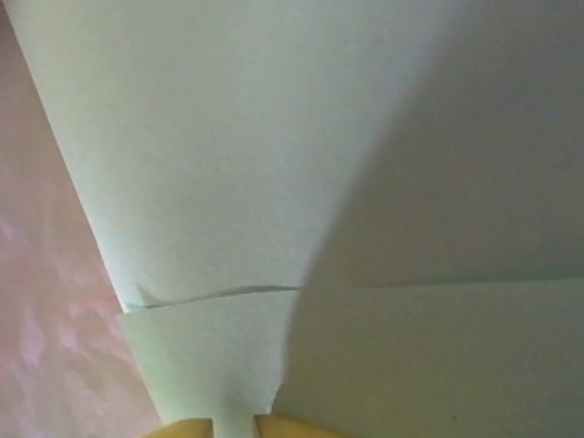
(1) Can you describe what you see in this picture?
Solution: I see pale, greenish-white paper with an edge running across it, lying on a mottled pinkish surface, with a dark shadow over the right side and my yellow gripper tips at the bottom.
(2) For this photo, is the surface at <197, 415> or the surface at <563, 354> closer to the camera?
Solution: The surface at <563, 354>
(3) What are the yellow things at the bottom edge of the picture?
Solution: your gripper's fingertips
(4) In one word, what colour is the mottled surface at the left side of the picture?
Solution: pink
